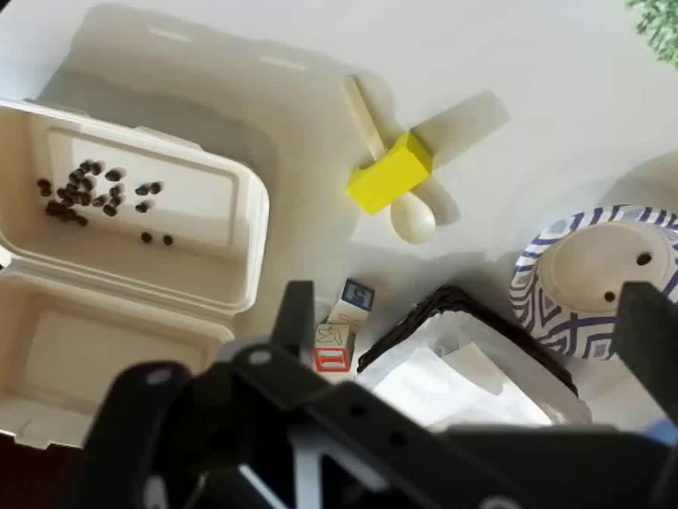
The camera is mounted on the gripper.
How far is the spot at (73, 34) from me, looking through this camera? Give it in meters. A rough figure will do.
Approximately 0.43 m.
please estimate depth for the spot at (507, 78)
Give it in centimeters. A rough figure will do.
The depth is 39 cm.
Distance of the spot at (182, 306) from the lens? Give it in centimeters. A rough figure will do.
The spot at (182, 306) sits about 51 cm away.
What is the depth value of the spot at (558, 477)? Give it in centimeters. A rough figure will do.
Around 8 cm.
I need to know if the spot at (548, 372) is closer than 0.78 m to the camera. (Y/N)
Y
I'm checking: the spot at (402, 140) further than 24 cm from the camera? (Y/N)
Y
